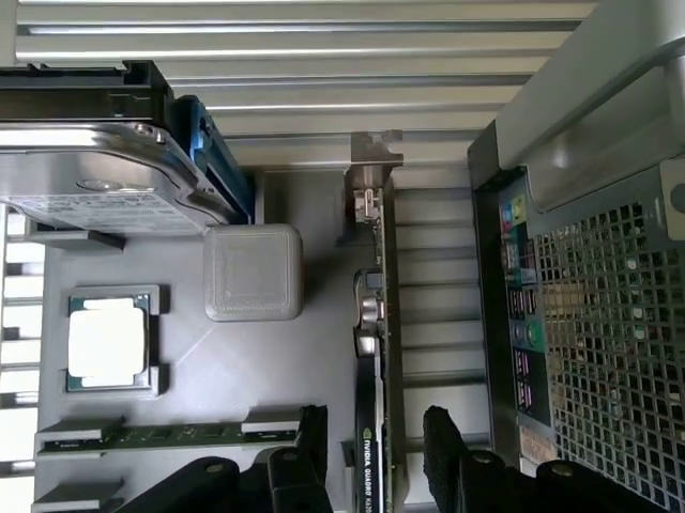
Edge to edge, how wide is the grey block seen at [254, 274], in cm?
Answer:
I'd put it at 2.9 cm.
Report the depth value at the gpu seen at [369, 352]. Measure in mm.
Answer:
It's roughly 186 mm from the lens.
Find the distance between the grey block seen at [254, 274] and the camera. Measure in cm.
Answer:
It's about 12.3 cm away.
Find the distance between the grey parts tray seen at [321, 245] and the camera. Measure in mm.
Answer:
About 267 mm from the camera.
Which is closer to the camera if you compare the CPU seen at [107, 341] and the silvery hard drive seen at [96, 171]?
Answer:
Should be the silvery hard drive.
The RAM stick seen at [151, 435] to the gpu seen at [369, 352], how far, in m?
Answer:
They're about 0.141 m apart.
